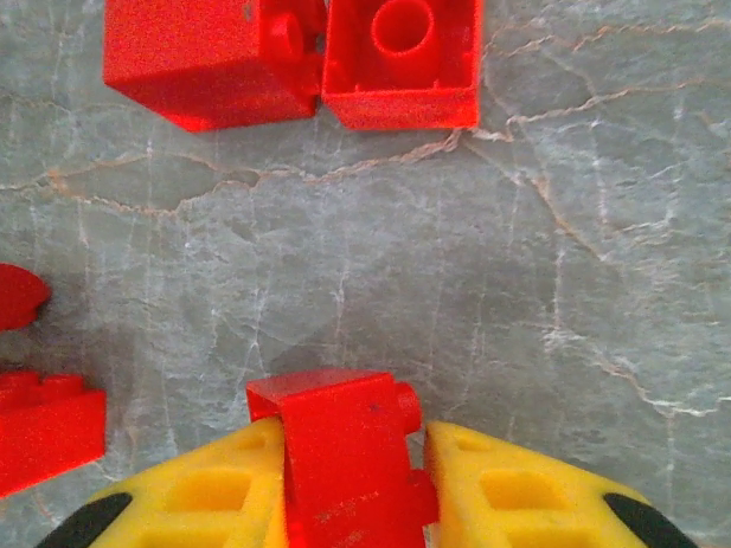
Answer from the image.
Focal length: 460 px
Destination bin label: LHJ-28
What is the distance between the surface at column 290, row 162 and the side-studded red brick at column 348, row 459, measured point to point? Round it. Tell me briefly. approx 3 inches
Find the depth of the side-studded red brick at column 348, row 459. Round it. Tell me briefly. It's roughly 3 inches from the lens.
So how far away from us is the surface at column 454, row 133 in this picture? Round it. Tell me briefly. Approximately 4 inches.
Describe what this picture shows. A yellow gripper is holding a red toy brick above a grey, veined stone-like surface, with more red toy bricks lying around.
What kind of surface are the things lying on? A grey stone-like surface with pale veins
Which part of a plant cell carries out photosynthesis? The chloroplast
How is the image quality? The picture is somewhat grainy, but the objects are clear enough to make out.
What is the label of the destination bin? LHJ-28
